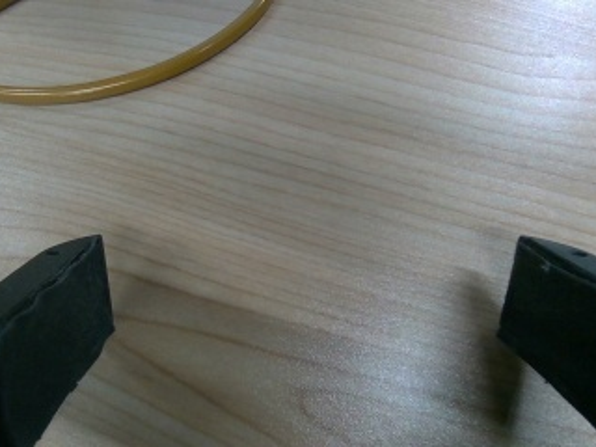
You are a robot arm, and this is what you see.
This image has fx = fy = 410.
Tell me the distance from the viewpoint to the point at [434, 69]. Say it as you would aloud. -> one hundred thirty-eight millimetres
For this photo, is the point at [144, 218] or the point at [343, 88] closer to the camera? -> the point at [144, 218]
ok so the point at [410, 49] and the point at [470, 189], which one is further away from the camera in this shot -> the point at [410, 49]
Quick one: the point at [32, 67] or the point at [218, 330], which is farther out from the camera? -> the point at [32, 67]
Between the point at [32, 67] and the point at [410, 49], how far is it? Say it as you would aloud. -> one hundred thirty-two millimetres
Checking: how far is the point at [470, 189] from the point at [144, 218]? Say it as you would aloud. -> ninety-three millimetres
